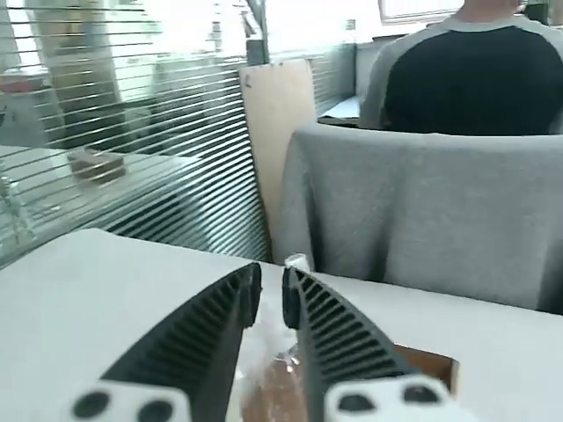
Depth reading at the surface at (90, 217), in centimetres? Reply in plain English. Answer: From where the picture was taken, the surface at (90, 217) is about 81 centimeters away.
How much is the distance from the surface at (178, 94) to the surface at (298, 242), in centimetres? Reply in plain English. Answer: Measured in 3D, the distance from the surface at (178, 94) to the surface at (298, 242) is 55 centimeters.
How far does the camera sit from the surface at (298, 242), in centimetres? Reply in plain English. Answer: From the lens, the surface at (298, 242) is about 62 centimeters away.
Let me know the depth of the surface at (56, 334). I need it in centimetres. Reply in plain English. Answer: The image puts the surface at (56, 334) at a depth of 48 centimeters.
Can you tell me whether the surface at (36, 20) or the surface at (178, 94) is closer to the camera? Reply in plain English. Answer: Depth-wise, of the surface at (36, 20) and the surface at (178, 94), the nearer is the surface at (36, 20).
